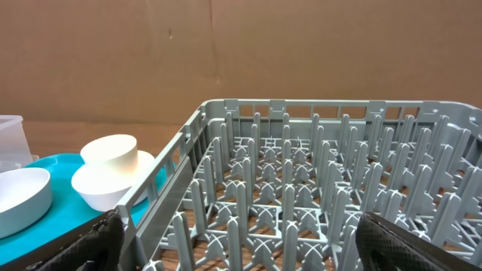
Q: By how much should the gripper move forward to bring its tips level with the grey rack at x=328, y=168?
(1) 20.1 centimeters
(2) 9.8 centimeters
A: 1
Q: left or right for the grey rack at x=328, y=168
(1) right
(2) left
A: 1
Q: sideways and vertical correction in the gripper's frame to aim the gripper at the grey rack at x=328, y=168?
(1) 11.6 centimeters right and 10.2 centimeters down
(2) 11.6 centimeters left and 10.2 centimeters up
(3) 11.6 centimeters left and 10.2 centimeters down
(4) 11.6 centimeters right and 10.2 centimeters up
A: 1
